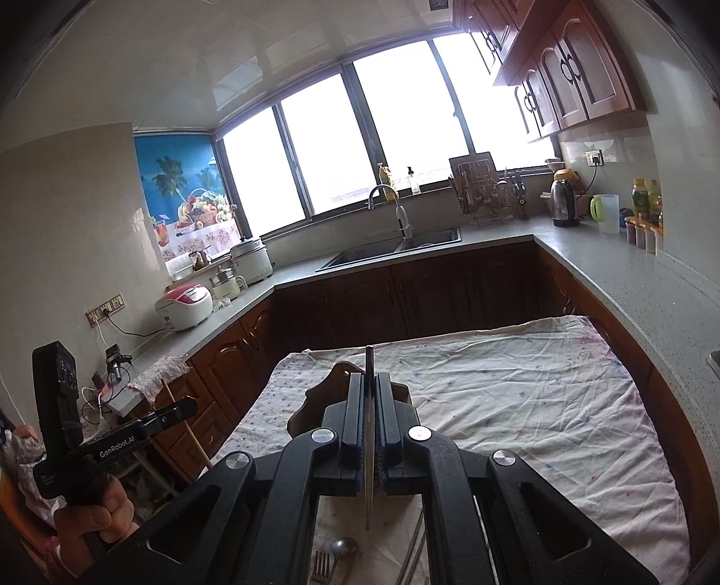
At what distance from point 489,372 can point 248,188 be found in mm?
2443

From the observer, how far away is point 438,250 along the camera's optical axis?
1236 mm

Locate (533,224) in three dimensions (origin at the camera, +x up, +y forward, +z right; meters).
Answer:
(0.439, 1.202, 0.869)

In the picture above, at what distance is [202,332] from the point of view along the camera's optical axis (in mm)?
1153

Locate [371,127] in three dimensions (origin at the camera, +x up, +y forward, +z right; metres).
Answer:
(1.317, 1.700, 0.040)

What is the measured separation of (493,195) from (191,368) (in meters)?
1.76

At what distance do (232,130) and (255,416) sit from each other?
2.52 meters

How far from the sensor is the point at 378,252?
1655 mm

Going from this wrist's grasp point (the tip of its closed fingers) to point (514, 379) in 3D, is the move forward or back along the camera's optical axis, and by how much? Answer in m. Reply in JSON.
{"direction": "forward", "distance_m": 0.317}

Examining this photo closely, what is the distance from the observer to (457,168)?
1386mm

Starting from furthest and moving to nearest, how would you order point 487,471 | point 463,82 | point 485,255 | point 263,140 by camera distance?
point 263,140
point 463,82
point 485,255
point 487,471

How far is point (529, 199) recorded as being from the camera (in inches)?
53.45

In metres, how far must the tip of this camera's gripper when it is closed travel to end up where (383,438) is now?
0.05

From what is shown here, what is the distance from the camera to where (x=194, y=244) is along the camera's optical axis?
1775 mm

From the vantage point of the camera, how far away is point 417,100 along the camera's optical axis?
1.53 metres

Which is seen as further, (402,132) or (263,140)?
(263,140)

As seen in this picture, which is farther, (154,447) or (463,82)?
(463,82)

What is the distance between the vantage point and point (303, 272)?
5.453 ft

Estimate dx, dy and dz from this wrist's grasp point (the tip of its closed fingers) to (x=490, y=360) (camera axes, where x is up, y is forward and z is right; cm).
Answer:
(-6.8, 38.7, 25.1)

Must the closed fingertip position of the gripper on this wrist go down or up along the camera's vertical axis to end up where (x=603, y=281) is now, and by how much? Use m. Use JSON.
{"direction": "up", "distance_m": 0.108}

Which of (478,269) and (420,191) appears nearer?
(478,269)

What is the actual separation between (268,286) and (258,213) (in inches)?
41.24

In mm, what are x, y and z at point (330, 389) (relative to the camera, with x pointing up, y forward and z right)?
(-106, 349, -47)

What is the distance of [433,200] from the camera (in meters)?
1.65

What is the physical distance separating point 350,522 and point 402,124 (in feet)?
6.92

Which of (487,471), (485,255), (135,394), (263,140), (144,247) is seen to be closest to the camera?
(487,471)

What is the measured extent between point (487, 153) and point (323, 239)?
1.30 metres
